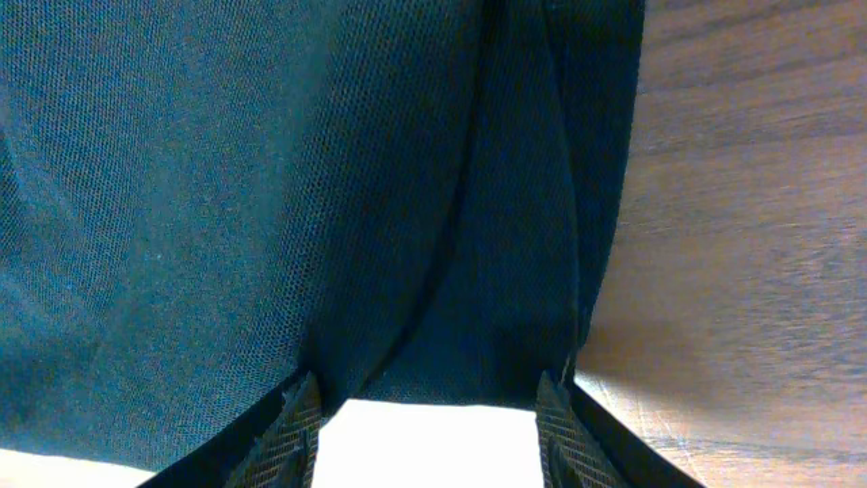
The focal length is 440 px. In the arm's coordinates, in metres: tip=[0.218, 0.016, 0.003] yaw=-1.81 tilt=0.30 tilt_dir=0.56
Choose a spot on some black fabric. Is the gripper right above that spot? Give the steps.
Black fabric: at (312, 176)
Going straight down, the gripper lands at: (437, 379)
Error right in the image: about -0.025 m
Error up in the image: about 0.048 m
Image right, in the arm's axes = (cos(yaw), sin(yaw)) = (cos(-1.81), sin(-1.81)) = (-0.237, -0.972)
Image up, in the arm's axes = (-sin(yaw), cos(yaw)) = (0.972, -0.237)
Move = error right * image right + error up * image up = -0.025 * (-0.237, -0.972) + 0.048 * (0.972, -0.237) = (0.053, 0.013) m
Target = tip + move = (0.218, 0.016) + (0.053, 0.013) = (0.271, 0.029) m
Distance to move = sqrt(0.053^2 + 0.013^2) = 0.055 m
Lined up (within 0.02 m)? 0.055 >= 0.02, so no
